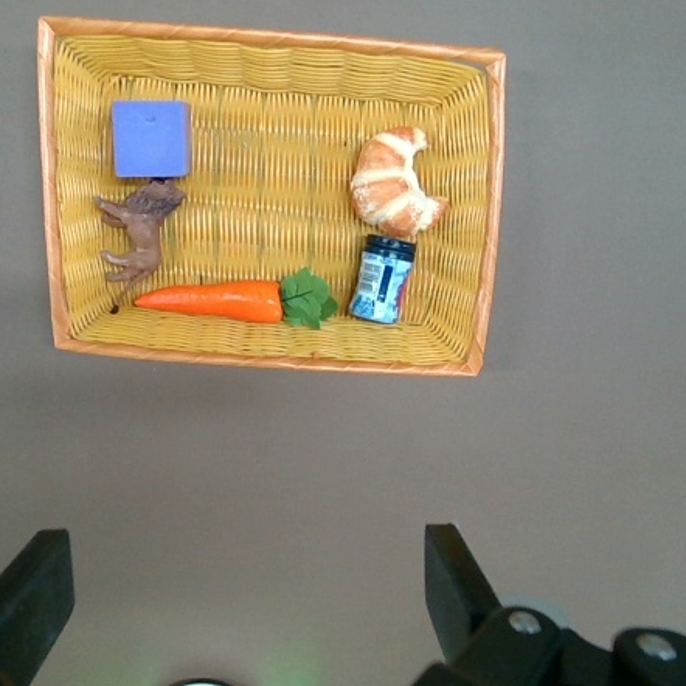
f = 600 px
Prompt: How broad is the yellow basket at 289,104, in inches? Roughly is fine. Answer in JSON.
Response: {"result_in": 15}

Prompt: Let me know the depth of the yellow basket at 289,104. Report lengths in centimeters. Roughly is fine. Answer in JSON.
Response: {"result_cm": 56}

